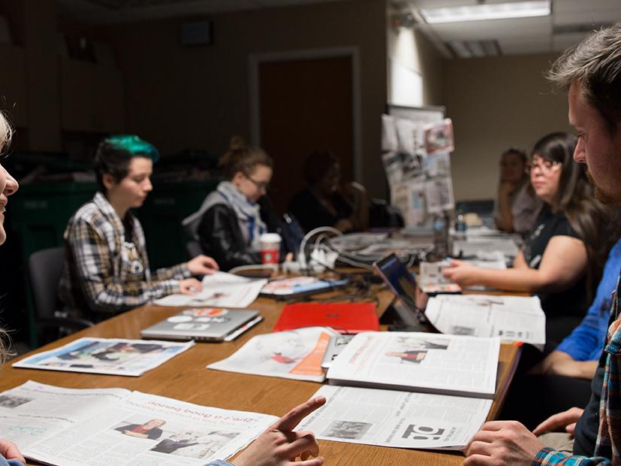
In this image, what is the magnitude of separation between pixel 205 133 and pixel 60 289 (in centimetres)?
394

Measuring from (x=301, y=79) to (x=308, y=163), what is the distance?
1290 mm

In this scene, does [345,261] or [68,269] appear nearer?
[68,269]

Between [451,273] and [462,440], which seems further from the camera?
[451,273]

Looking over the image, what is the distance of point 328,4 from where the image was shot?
5.86 metres

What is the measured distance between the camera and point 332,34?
590cm

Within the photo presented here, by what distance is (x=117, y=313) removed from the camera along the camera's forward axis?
248 centimetres

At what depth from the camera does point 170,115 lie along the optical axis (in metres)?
6.44

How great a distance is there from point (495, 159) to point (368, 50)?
438cm

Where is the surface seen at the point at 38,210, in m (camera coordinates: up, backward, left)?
(0.15, -4.48, 1.79)

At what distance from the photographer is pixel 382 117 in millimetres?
5591

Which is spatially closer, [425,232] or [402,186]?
[425,232]

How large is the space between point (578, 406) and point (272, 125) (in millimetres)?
4695

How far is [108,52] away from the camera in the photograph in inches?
254

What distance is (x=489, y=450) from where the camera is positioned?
1006 millimetres

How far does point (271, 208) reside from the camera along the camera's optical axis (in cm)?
421

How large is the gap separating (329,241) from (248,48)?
314cm

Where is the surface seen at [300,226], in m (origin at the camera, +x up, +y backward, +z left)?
(0.05, -5.05, 0.07)

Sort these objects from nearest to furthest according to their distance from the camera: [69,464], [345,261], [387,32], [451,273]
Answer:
[69,464] < [451,273] < [345,261] < [387,32]

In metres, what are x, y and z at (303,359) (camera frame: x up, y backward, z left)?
(-0.28, -1.54, 0.02)

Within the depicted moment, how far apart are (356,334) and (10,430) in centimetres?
79

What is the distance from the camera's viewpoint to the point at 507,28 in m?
7.30

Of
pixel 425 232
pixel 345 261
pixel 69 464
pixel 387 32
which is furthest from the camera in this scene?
pixel 387 32
